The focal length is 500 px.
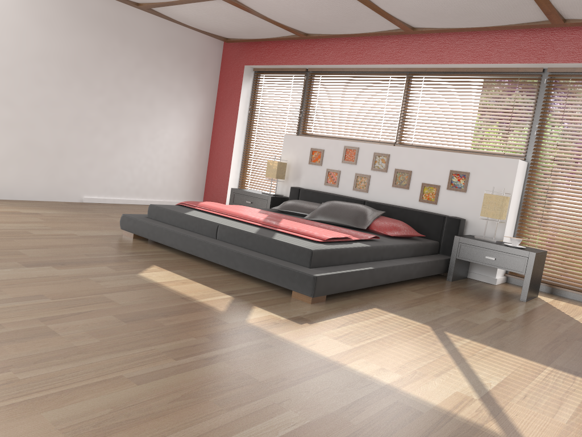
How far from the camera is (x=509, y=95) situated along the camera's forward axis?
5067 millimetres

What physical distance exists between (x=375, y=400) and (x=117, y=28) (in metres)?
5.65

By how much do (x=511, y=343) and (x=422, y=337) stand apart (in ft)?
1.90

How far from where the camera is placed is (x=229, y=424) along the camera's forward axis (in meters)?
1.62

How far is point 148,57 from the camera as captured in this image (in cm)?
648

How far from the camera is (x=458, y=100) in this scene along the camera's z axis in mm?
5394

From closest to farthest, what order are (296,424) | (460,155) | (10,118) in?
1. (296,424)
2. (460,155)
3. (10,118)

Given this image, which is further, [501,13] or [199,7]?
[199,7]

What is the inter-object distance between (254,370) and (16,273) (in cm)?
167

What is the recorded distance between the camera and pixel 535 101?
4860 millimetres

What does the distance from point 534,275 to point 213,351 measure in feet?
10.5

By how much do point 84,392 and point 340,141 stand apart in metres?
4.69

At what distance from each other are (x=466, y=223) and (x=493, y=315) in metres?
1.57

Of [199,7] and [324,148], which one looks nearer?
[199,7]

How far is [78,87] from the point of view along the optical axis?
5851mm

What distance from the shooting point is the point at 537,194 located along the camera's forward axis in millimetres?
4830

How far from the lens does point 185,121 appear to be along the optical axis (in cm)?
710

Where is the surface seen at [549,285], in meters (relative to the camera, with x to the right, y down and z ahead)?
(2.43, 0.63, 4.75)

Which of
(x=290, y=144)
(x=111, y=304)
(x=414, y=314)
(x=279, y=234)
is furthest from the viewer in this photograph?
(x=290, y=144)

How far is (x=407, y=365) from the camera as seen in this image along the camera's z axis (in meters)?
2.37

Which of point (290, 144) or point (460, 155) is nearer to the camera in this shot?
point (460, 155)

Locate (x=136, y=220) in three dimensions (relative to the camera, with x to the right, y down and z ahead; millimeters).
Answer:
(-1330, 17, 4327)

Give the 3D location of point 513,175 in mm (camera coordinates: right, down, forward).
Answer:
(2082, -402, 4717)
